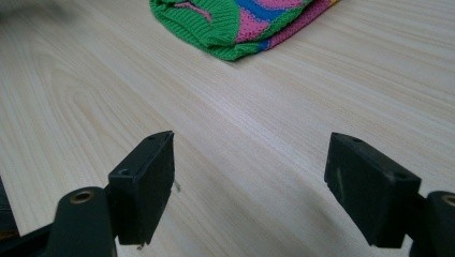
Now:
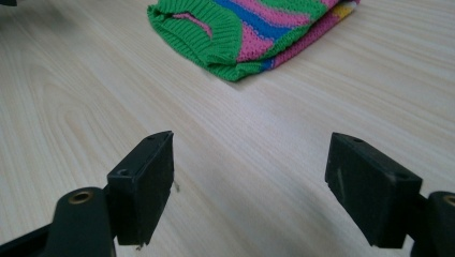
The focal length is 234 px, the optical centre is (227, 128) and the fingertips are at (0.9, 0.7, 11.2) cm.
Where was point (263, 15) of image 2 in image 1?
[259, 0]
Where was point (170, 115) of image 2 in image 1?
[173, 92]
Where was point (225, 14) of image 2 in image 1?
[224, 1]
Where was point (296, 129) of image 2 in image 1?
[292, 100]
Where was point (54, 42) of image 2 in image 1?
[60, 33]
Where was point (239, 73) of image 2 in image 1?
[238, 52]
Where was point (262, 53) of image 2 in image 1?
[259, 33]
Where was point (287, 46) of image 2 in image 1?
[281, 27]
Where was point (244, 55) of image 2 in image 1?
[242, 35]
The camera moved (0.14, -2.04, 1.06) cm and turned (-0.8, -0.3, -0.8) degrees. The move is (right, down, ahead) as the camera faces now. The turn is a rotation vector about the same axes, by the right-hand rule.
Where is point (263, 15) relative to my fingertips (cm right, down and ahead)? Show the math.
Match in image 1: (259, 0)
Lens distortion: small
Without the rotation = (259, 0) rotated by (0.8, 0.3, 0.8) degrees = (262, -4)
Parallax in y = -4 - 15 = -19 px
Pixels from centre = -4 - 128 = -132 px
Depth = (focal length × move down - pixels from centre × move ahead) / parallax = (234 × (-2.04) - (-132) × 1.06) / (-19) = (-477.36 - (-139.92)) / (-19) = -337.44 / (-19) = 17.8 cm
Right of the camera = (x - centre x) × depth / focal length = (263 - 227) × 17.8 / 234 = 2.7 cm
Down from the camera = (y - centre y) × depth / focal length = (15 - 128) × 17.8 / 234 = -8.6 cm
Offset = (right, down, depth) - fingertips = (2.7, -8.6, 17.8) - (0.9, 0.7, 11.2) = (1.8, -9.3, 6.6) cm
Would closing now pinch that exact spot? no
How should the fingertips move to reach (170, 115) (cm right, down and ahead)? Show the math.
Match in image 1: (173, 92)
Lens distortion: small
Without the rotation = (173, 92) rotated by (0.8, 0.3, 0.8) degrees = (175, 88)
Parallax in y = 88 - 115 = -27 px
Pixels from centre = 88 - 128 = -40 px
Depth = (focal length × move down - pixels from centre × move ahead) / parallax = (234 × (-2.04) - (-40) × 1.06) / (-27) = (-477.36 - (-42.4)) / (-27) = -434.96 / (-27) = 16.1 cm
Right of the camera = (x - centre x) × depth / focal length = (170 - 227) × 16.1 / 234 = -3.9 cm
Down from the camera = (y - centre y) × depth / focal length = (115 - 128) × 16.1 / 234 = -0.9 cm
Offset = (right, down, depth) - fingertips = (-3.9, -0.9, 16.1) - (0.9, 0.7, 11.2) = (-4.8, -1.6, 4.9) cm
Would closing now pinch that exact spot? no
